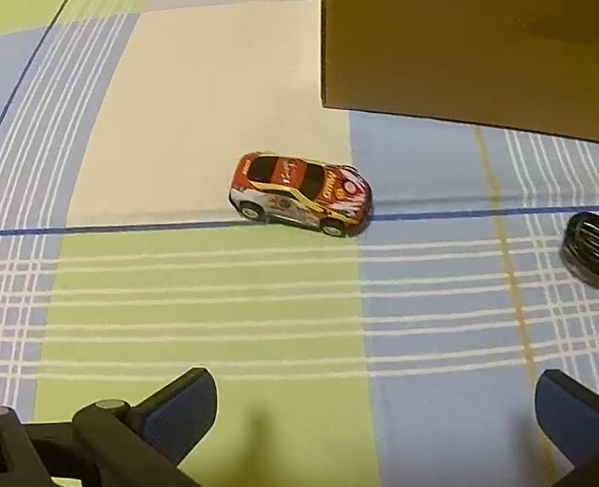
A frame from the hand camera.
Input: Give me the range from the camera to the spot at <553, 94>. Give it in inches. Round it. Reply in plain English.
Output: The spot at <553, 94> is at a depth of 9 in.
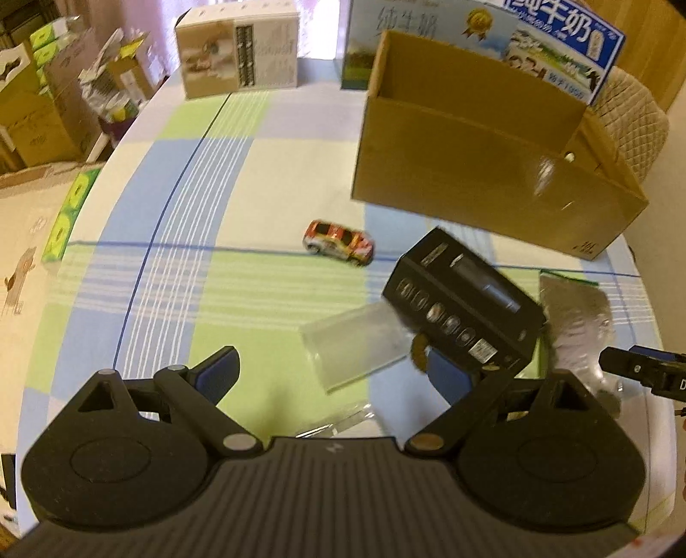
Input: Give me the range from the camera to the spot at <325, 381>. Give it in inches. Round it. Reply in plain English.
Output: The spot at <325, 381> is at a depth of 9 in.
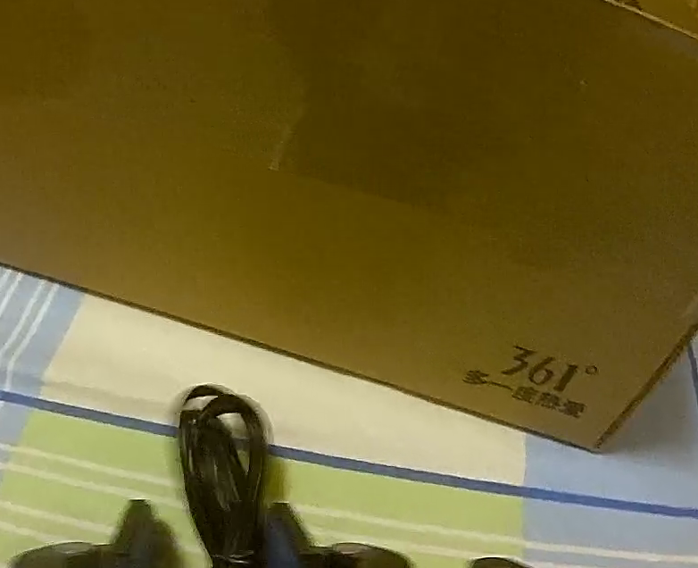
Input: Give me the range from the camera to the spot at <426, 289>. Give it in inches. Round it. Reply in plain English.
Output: The spot at <426, 289> is at a depth of 7 in.
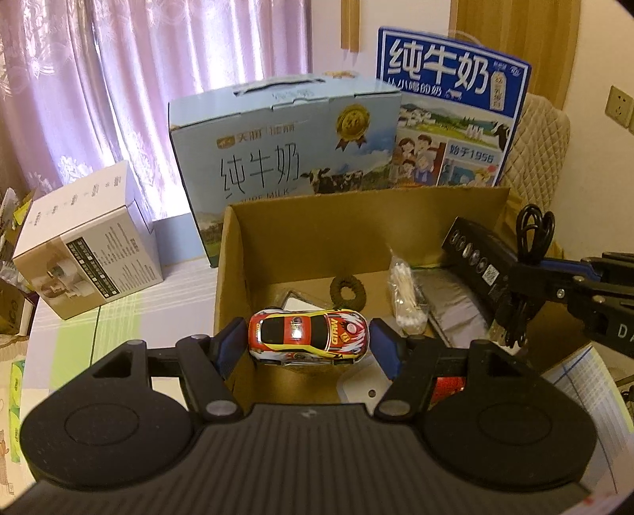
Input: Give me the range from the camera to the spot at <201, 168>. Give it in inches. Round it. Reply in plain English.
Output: The spot at <201, 168> is at a depth of 11 in.
